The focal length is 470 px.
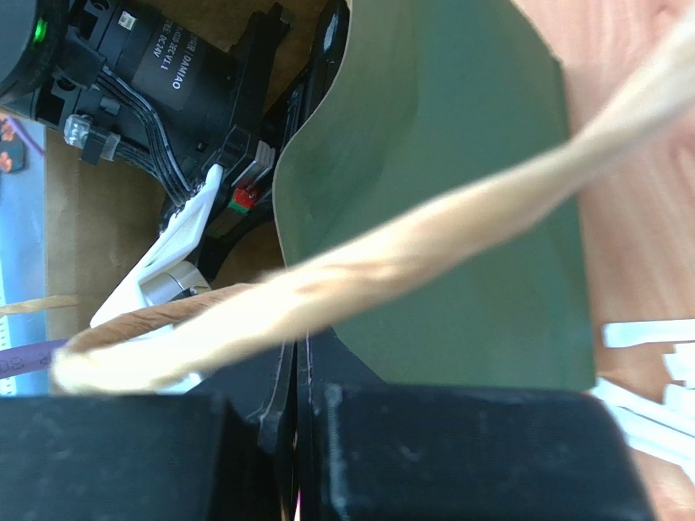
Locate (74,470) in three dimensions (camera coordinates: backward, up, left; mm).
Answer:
(-29, -14, 18)

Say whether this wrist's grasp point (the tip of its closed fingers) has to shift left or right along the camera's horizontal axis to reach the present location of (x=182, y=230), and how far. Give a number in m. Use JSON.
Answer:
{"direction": "left", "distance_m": 0.036}

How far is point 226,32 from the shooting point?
0.582 feet

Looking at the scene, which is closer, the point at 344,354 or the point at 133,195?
the point at 344,354

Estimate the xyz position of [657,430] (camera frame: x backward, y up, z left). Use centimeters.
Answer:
(-29.6, -10.0, -18.2)

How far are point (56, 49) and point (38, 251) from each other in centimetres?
64.1

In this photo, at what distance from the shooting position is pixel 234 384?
3.19 inches

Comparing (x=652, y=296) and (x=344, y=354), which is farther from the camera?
(x=652, y=296)

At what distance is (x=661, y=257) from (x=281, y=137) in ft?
0.836

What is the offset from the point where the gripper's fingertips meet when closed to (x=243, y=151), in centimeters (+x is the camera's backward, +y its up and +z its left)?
(0.0, 5.2, 1.7)

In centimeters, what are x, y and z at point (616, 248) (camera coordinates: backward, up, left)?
(-31.2, 0.8, -16.8)

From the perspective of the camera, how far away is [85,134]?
151mm

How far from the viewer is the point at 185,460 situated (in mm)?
31

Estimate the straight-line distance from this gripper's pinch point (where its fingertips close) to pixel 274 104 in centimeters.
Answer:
8.1

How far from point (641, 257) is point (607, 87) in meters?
0.110

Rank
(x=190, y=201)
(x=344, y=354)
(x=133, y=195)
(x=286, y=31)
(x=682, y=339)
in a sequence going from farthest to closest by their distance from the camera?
(x=682, y=339) > (x=133, y=195) > (x=286, y=31) > (x=190, y=201) > (x=344, y=354)

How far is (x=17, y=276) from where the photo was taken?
679 mm

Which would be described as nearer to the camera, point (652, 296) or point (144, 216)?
point (144, 216)

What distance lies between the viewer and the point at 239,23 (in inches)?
6.95

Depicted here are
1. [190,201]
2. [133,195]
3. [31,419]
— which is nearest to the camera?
[31,419]

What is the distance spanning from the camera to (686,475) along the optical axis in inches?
11.53

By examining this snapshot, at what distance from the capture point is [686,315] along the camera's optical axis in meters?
0.294

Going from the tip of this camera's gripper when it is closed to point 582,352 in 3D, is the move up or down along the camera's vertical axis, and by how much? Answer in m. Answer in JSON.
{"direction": "down", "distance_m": 0.041}

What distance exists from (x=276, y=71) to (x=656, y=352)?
276 millimetres

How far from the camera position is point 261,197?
0.156 m

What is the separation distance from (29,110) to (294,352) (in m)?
0.128

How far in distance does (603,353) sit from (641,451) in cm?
6.0
